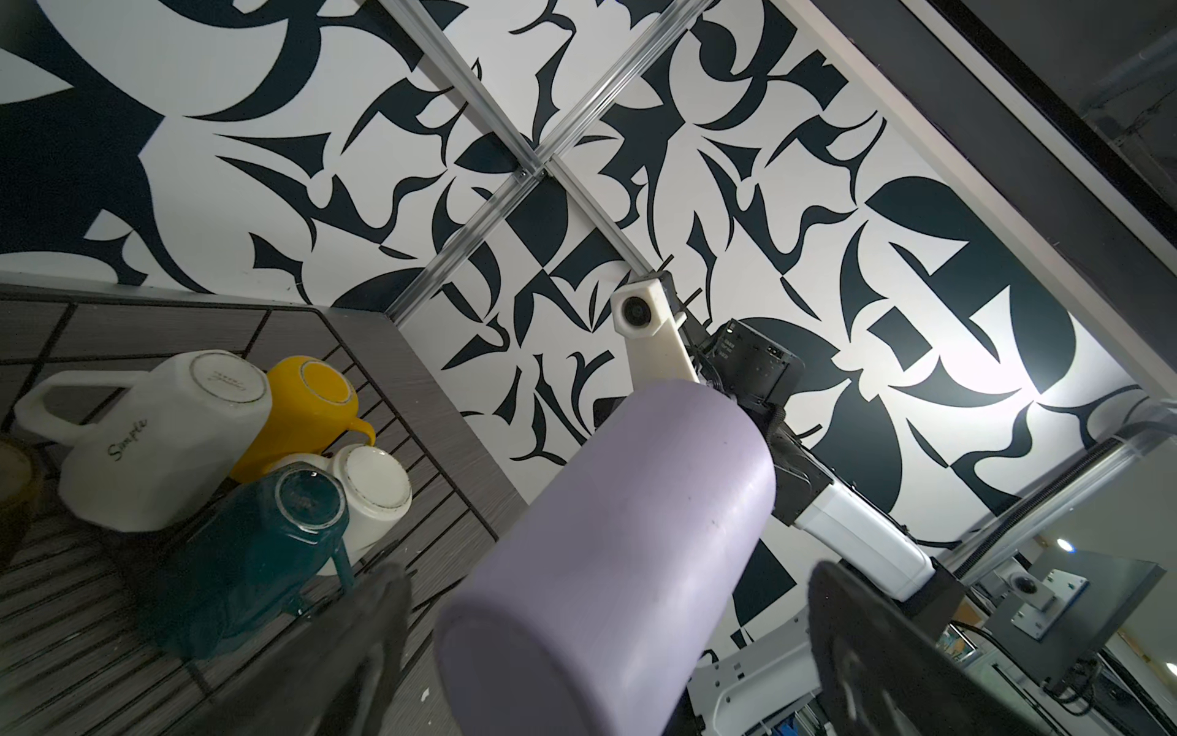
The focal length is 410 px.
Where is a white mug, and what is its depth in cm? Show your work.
Pixel: (144, 468)
Opposite edges: (137, 371), (161, 528)
Span in pixels = √((161 - 137)² + (528 - 371)²) = 159 px
Physical span ≈ 10.7 cm
Depth = focal length × physical span / span in pixels = 410 × 10.7 / 159 = 27.6 cm
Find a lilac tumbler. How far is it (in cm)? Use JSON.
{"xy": [574, 627], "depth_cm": 9.3}
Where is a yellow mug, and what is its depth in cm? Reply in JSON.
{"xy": [316, 405], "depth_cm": 36.8}
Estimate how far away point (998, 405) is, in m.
0.704
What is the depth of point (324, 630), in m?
0.070
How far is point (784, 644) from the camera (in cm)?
46.1
